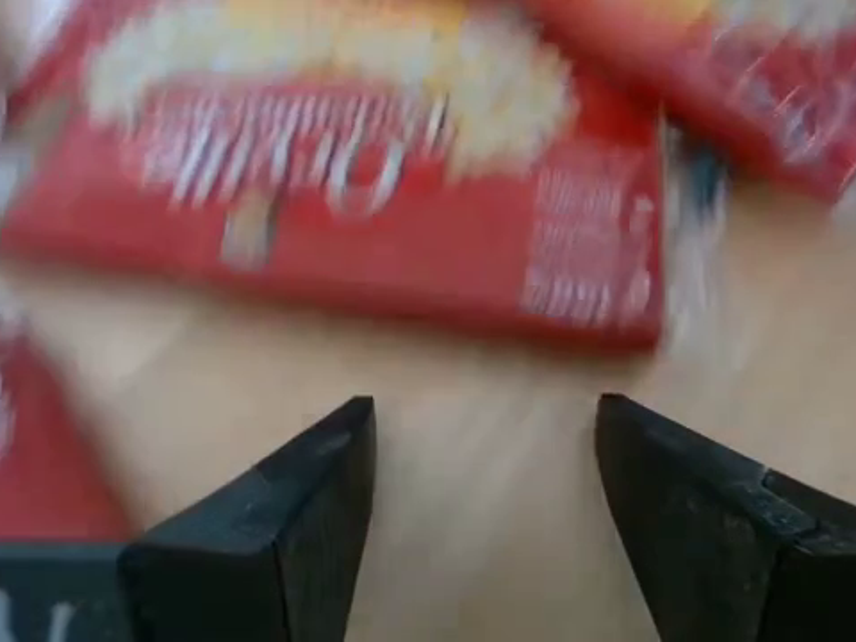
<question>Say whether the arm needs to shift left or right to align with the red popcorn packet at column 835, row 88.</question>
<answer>Right.</answer>
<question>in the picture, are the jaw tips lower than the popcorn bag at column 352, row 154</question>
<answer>Yes.</answer>
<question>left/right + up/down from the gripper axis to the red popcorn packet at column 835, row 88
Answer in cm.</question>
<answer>Right by 7.8 centimetres, up by 6.2 centimetres.</answer>
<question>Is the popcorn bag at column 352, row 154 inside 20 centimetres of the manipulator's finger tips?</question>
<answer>Yes.</answer>
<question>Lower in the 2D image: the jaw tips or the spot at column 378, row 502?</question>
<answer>The spot at column 378, row 502.</answer>
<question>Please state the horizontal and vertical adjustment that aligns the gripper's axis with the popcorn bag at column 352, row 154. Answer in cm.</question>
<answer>Left by 2.7 centimetres, up by 4.8 centimetres.</answer>
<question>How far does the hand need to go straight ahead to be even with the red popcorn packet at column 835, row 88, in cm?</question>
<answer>About 4.0 centimetres.</answer>
